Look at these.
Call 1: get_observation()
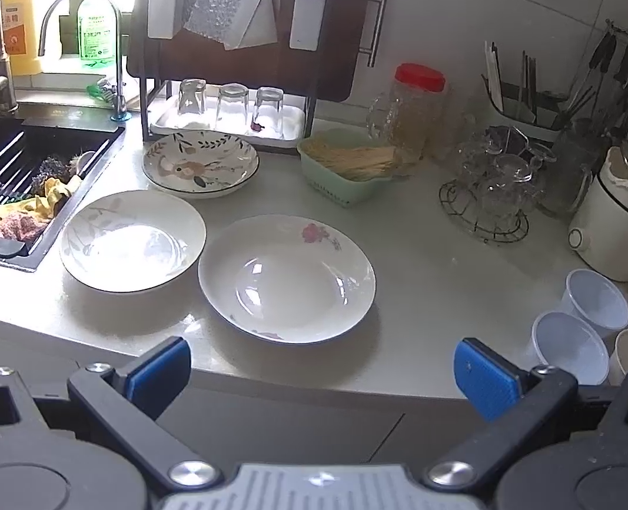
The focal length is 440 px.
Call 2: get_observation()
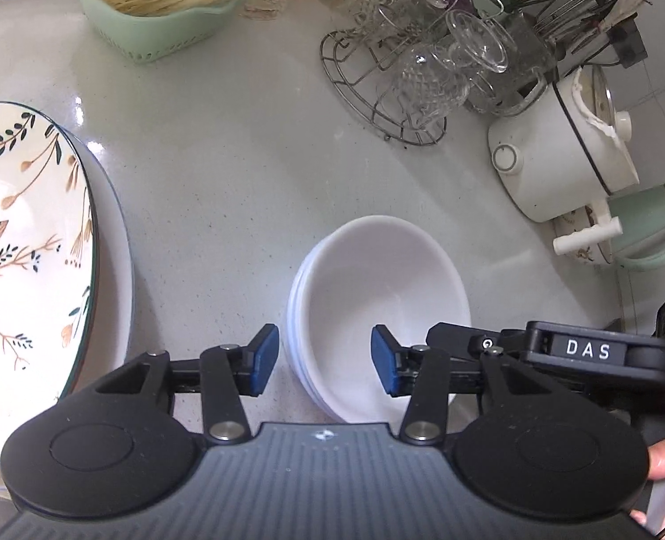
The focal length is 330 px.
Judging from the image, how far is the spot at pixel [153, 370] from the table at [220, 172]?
around 6.3 inches
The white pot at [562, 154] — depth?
around 12.2 inches
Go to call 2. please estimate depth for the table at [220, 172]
around 8.2 inches
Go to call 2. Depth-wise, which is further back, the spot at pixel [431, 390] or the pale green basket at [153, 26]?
the pale green basket at [153, 26]
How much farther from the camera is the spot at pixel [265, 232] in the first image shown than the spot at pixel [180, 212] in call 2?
15.2 inches
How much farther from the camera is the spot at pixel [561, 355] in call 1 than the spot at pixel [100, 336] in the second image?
15.9 inches
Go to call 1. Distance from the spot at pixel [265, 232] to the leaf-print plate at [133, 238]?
around 7.0 inches
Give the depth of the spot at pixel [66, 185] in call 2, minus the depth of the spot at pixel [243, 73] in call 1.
-24.2 inches
